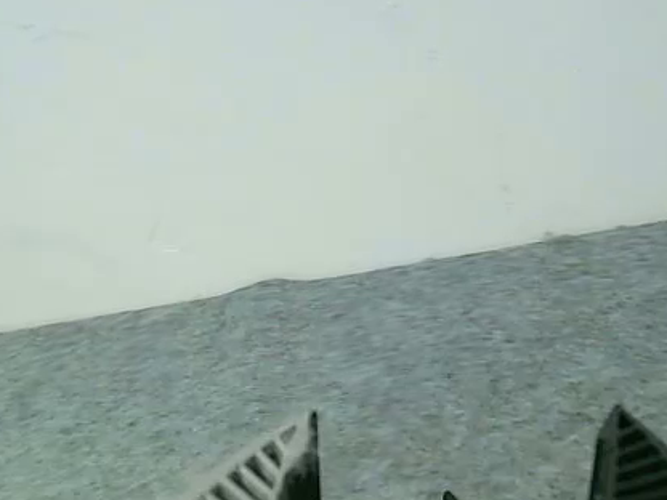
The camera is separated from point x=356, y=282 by 17.9 in.
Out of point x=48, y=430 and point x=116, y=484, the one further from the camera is point x=48, y=430.
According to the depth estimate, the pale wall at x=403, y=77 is 16.5 in from the camera.
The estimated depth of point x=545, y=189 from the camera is 17.5 in.
